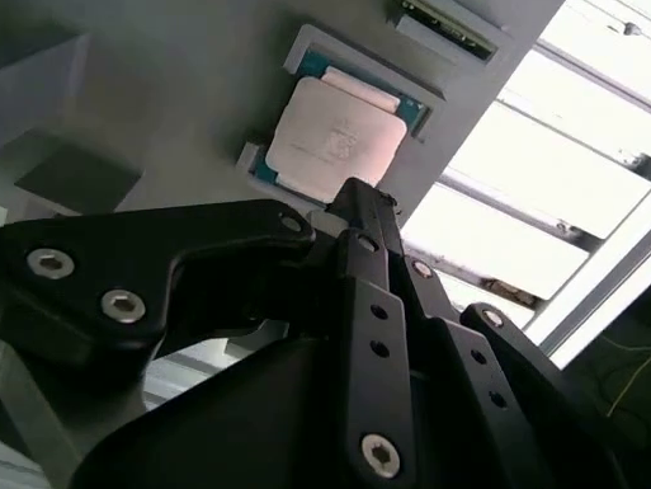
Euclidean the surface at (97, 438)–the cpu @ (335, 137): 13.8 centimetres
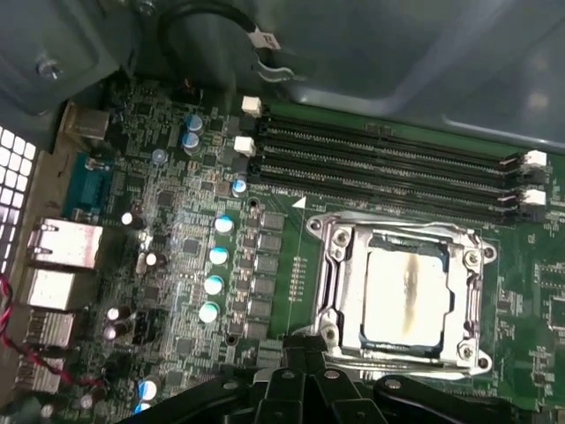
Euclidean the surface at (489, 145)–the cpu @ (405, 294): 9.9 centimetres
